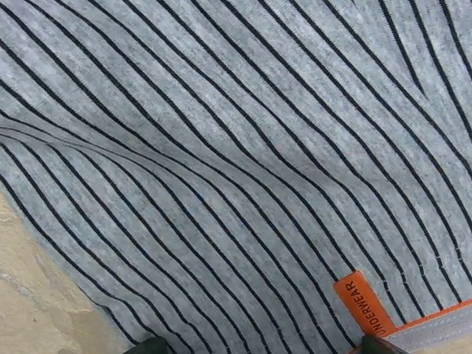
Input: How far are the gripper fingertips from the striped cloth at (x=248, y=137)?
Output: 6.6 cm.
